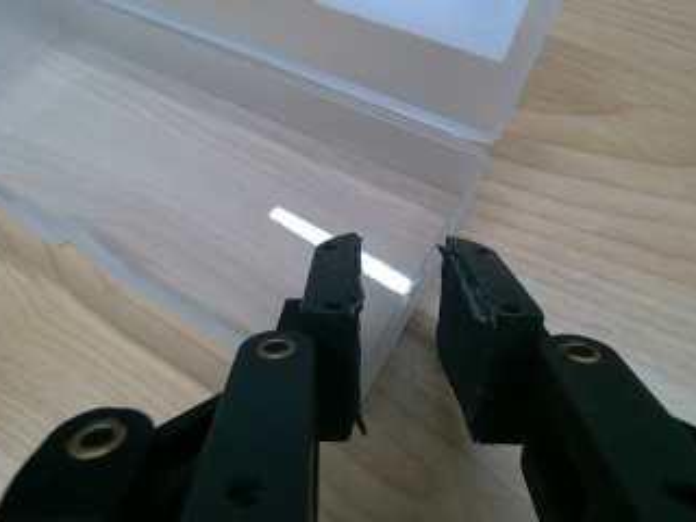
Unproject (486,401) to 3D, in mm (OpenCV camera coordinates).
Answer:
(23, 23, 77)

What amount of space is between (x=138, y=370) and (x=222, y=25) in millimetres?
128

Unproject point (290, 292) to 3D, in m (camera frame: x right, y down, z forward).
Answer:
(-0.015, 0.008, 0.122)

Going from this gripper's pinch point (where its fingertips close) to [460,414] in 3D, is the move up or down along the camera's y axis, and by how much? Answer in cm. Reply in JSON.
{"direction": "down", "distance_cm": 2.6}

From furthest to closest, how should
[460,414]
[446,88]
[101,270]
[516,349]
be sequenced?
[446,88] > [101,270] > [460,414] > [516,349]

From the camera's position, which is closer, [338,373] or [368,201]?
[338,373]

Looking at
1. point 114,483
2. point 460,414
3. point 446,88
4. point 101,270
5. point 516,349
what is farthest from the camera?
point 446,88

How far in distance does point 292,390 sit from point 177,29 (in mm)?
161

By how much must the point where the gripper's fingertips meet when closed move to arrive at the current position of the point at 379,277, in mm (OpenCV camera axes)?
(-4, -4, 11)

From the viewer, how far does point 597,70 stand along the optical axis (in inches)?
6.10

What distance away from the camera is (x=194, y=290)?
124mm

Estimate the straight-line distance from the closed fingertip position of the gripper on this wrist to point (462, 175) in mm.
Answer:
47

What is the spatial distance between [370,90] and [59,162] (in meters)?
0.100

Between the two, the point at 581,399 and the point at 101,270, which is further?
the point at 101,270

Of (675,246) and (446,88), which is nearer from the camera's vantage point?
(675,246)

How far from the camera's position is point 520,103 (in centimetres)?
15.0

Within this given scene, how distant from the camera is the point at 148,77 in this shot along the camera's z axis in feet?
0.538

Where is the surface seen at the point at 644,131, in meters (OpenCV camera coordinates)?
(0.091, -0.040, 0.141)

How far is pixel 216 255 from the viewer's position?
0.422ft

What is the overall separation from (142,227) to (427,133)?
88 mm

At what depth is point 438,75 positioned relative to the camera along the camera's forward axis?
157mm

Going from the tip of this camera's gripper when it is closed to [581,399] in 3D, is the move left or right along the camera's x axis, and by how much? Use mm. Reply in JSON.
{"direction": "right", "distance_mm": 18}

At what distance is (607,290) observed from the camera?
0.117m

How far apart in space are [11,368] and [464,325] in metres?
0.109

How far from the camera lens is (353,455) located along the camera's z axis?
0.102m

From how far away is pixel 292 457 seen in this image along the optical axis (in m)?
0.051

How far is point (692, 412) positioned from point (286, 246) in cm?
10.4
